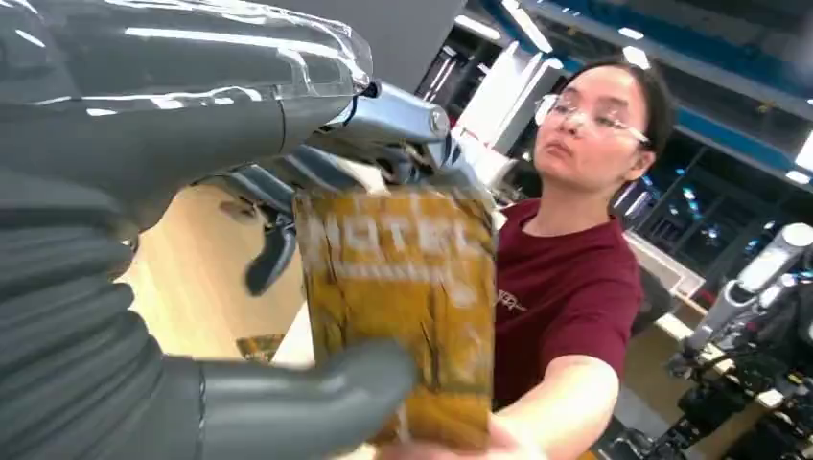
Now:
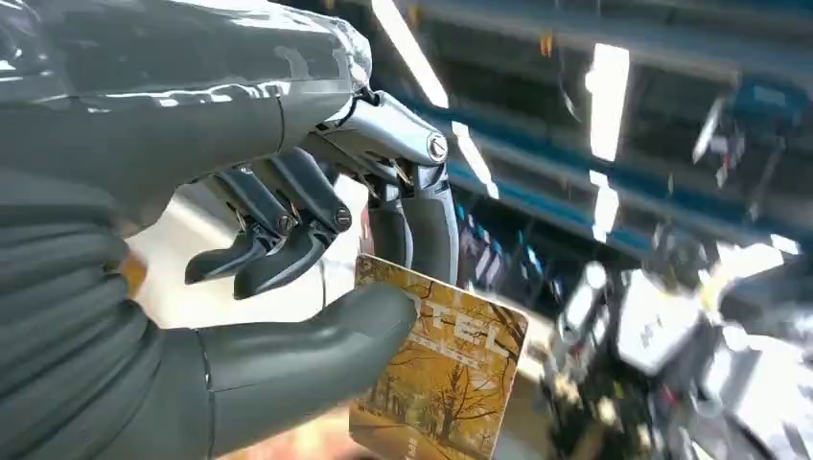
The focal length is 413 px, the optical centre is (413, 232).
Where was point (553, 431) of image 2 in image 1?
[688, 401]
